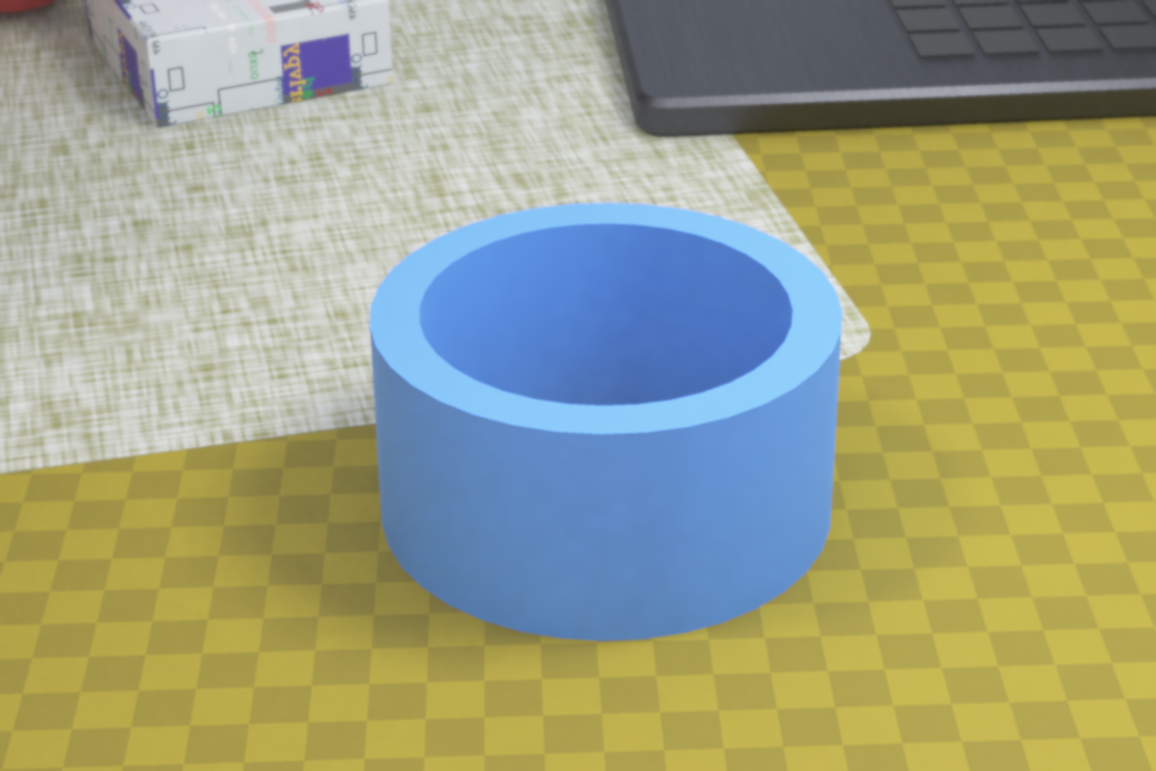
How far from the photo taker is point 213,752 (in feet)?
1.41

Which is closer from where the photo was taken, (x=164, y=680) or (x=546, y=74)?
(x=164, y=680)

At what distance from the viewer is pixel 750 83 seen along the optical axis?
0.66 metres

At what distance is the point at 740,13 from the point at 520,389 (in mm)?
223

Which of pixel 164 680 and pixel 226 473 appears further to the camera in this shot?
pixel 226 473

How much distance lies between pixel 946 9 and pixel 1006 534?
26.0 centimetres

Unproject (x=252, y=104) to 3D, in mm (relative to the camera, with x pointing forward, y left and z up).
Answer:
(673, 94, 81)

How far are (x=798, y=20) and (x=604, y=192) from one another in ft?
0.36

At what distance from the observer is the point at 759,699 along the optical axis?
442mm

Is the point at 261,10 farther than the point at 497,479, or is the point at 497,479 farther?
the point at 261,10

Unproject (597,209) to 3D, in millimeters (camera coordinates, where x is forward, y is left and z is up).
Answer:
(513, -4, 39)

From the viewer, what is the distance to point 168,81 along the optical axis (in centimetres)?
65.9

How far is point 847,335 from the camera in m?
0.56

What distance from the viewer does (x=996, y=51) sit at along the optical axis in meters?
0.68

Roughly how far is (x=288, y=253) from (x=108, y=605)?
0.501 feet

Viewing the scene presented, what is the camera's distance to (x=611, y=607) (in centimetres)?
45.4

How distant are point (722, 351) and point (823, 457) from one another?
0.05m

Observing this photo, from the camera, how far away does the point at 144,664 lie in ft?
1.49

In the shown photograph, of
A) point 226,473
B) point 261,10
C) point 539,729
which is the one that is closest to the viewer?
point 539,729

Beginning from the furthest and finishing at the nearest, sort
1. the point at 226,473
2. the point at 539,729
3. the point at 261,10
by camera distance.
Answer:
the point at 261,10, the point at 226,473, the point at 539,729

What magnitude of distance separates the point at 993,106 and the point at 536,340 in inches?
7.93

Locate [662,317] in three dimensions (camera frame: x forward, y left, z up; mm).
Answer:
(516, -19, 15)

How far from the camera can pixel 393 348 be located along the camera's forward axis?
461mm
